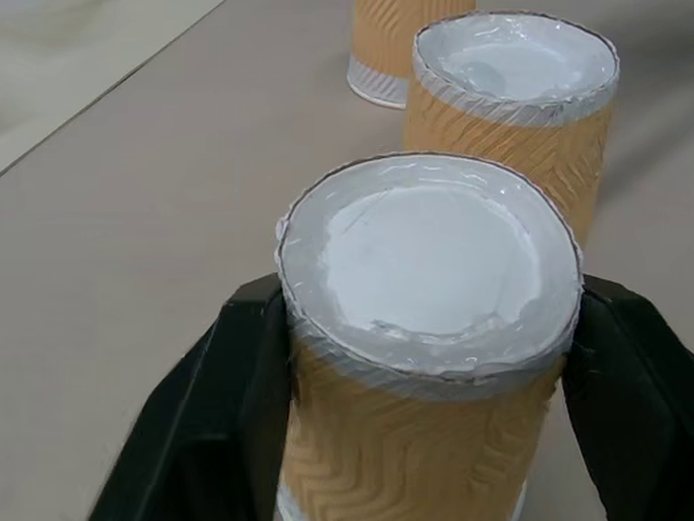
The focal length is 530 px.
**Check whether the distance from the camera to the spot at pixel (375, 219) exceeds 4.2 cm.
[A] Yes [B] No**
[A] Yes

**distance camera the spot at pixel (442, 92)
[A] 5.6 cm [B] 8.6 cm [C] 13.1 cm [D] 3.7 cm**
[C] 13.1 cm

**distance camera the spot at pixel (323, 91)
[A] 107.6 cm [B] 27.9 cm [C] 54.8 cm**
[B] 27.9 cm

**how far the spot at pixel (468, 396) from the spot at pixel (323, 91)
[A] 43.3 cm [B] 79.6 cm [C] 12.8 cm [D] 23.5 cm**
[D] 23.5 cm

